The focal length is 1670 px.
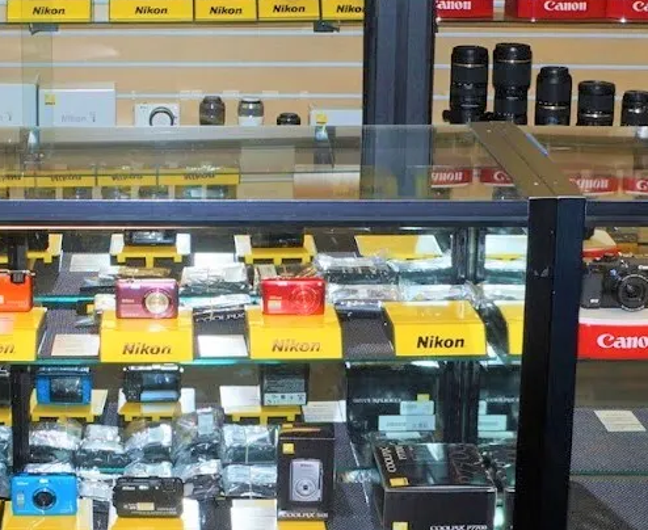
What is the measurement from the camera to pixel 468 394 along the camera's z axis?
290cm

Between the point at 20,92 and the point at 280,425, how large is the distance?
6.60ft

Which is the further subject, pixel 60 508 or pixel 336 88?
pixel 336 88

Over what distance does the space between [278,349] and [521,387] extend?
1.35 ft

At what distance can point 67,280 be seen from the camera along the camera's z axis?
2.89m

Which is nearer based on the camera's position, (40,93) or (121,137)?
(121,137)

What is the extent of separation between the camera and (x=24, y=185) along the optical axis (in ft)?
8.62

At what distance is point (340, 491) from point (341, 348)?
1.11ft

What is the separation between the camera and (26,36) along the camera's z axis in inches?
185

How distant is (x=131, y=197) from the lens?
2.54 metres

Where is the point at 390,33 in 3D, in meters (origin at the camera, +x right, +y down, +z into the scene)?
(0.17, -0.58, 4.18)

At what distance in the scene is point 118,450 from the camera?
3.02 metres

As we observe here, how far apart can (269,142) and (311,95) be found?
180 cm

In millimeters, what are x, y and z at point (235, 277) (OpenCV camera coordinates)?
(-152, 21, 2893)

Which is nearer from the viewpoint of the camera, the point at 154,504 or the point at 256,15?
the point at 154,504

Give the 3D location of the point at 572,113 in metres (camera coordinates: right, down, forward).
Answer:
(0.68, -0.42, 4.55)

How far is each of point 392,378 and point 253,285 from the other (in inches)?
12.0

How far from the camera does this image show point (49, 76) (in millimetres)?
4727

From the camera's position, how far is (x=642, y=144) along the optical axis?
3.08m

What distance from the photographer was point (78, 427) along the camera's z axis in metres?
3.07

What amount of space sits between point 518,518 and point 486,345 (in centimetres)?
28
